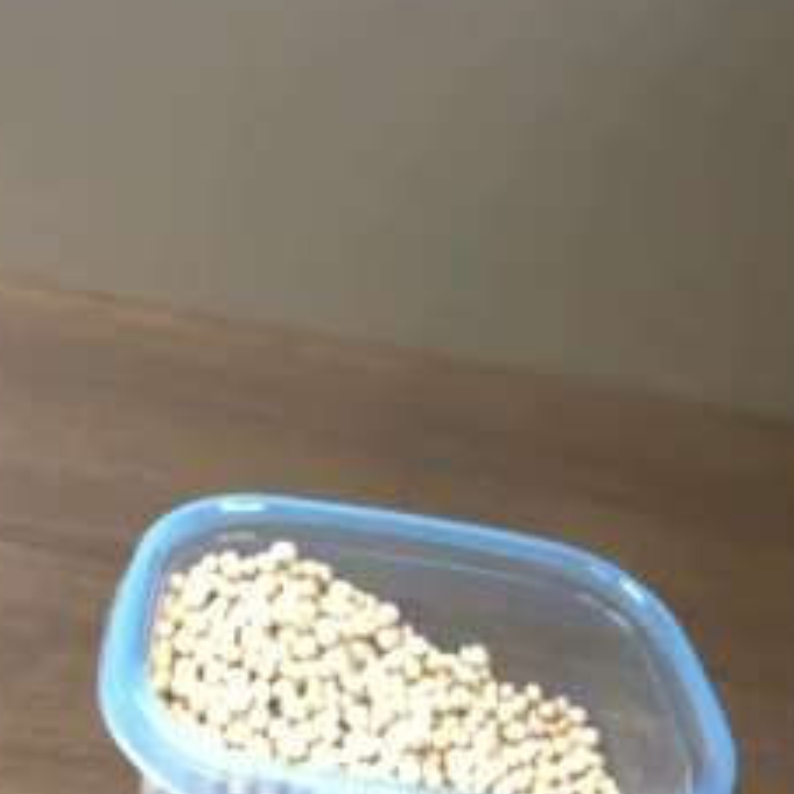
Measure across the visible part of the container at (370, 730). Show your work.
True size ≈ 15.3 cm
Edge pixels: (100, 696), (734, 778)
Size in pixels = sqrt((734 - 100)^2 + (778 - 696)^2) = 639 px
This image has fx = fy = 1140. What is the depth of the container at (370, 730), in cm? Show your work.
Depth = focal length * true size / size in pixels = 1140 * 15.3 / 639 = 27.3 cm
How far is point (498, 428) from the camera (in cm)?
58.1
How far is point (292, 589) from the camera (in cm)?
32.3
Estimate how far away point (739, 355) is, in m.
0.654
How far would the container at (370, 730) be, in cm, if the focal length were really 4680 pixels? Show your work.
Depth = focal length * true size / size in pixels = 4680 * 15.3 / 639 = 112.1 cm
